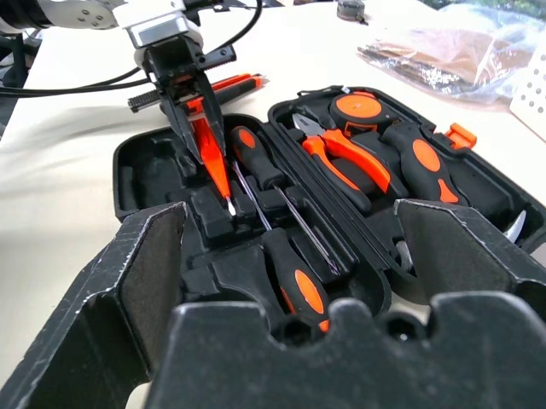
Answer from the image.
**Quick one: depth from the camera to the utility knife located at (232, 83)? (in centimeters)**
43.4cm

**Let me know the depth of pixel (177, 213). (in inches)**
3.7in

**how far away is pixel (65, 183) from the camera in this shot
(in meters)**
0.309m

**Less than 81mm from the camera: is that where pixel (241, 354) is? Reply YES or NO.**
YES

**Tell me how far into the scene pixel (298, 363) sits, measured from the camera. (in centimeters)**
4.3cm

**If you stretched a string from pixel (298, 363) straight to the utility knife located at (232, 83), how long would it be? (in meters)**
0.432m

